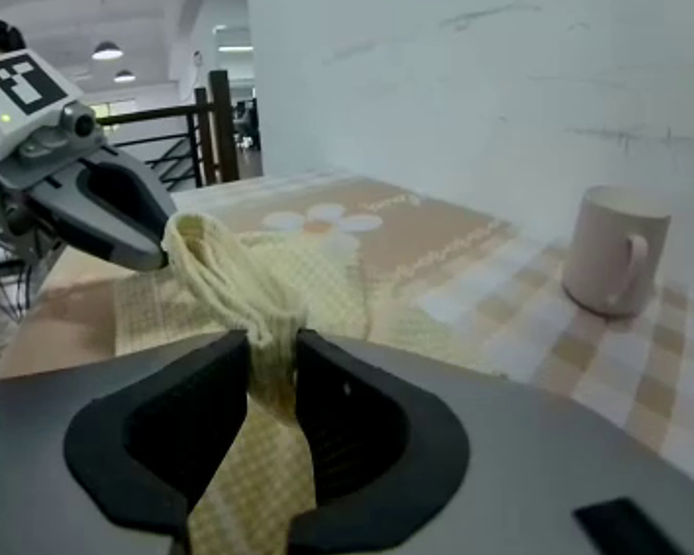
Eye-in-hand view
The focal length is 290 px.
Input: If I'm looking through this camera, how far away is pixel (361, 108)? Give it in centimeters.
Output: approximately 57.6 cm
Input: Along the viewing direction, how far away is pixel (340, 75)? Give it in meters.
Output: approximately 0.586 m
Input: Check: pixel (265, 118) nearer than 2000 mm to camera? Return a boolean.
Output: true
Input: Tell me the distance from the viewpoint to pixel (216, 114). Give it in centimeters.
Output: approximately 190.6 cm
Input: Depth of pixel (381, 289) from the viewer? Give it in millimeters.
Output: approximately 285 mm
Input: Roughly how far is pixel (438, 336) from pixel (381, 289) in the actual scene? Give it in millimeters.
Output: approximately 73 mm
